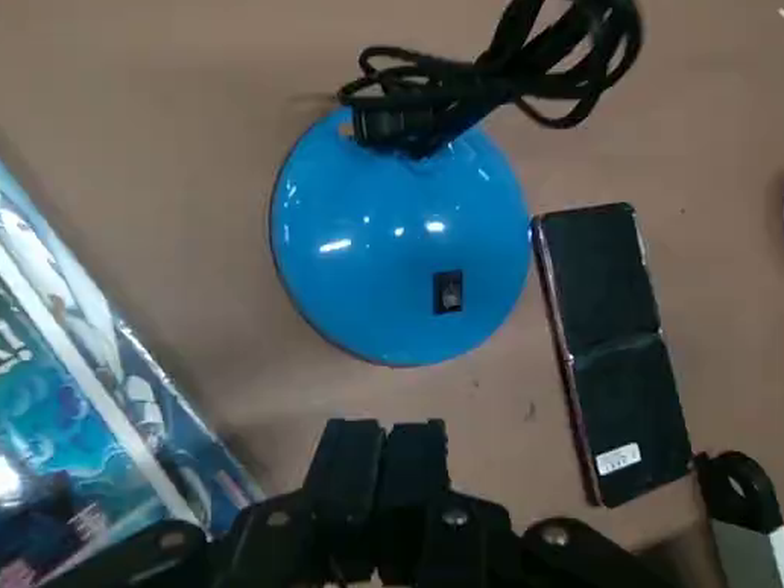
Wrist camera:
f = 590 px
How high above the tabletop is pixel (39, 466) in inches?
0.6 inches
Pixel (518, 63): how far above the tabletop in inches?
4.7 inches
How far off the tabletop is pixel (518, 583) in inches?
7.6 inches
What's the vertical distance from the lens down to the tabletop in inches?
11.0 inches
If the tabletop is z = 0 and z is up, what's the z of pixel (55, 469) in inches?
0.6 inches
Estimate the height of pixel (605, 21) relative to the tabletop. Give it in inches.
6.7 inches
